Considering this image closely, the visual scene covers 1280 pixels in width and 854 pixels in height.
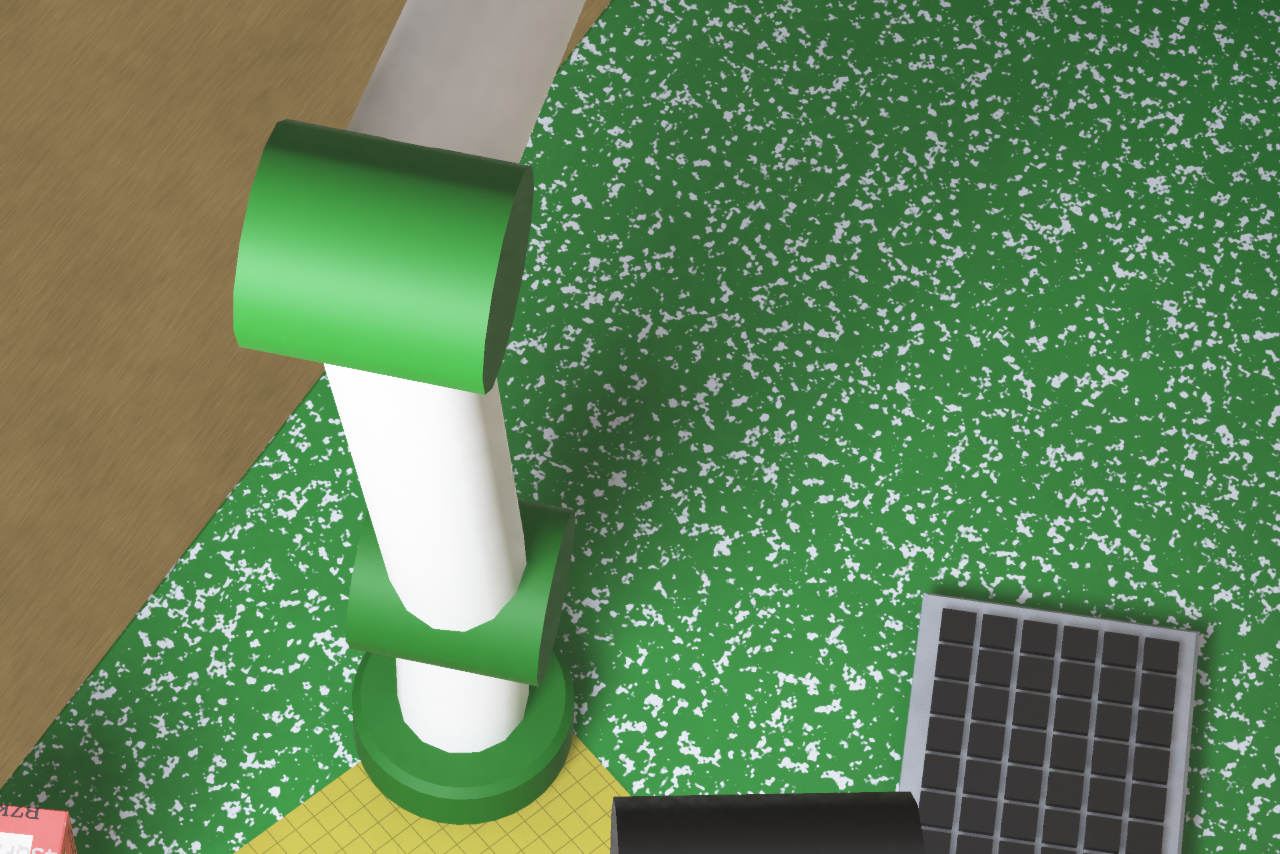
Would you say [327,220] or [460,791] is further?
[460,791]

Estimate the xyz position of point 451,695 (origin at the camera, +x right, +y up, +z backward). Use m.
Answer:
(-0.083, -0.118, -1.773)

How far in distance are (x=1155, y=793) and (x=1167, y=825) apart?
1.6 cm

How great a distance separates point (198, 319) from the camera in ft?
8.835

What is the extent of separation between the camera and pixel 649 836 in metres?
1.161

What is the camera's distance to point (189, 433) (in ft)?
8.689

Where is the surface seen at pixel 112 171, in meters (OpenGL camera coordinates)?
(-0.358, 0.174, -2.750)

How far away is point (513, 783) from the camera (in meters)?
1.818

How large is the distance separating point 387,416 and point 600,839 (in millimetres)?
474

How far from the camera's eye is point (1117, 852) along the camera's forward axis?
183.0 centimetres

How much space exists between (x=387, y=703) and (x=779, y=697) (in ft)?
0.609

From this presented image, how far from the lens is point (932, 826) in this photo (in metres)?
1.835

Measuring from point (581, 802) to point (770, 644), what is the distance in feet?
0.397

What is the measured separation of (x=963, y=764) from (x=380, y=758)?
26.6 cm

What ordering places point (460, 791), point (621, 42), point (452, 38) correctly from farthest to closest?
point (621, 42)
point (460, 791)
point (452, 38)

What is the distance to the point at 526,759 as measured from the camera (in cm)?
182.2

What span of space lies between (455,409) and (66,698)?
1.177 m

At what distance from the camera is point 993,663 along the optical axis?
6.152ft

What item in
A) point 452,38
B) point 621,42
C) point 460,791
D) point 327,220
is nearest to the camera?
point 327,220

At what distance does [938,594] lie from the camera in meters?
1.898

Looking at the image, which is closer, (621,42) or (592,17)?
(621,42)

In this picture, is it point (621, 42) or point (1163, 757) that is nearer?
point (1163, 757)

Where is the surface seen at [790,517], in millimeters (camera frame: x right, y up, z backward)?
(72, -43, -1930)
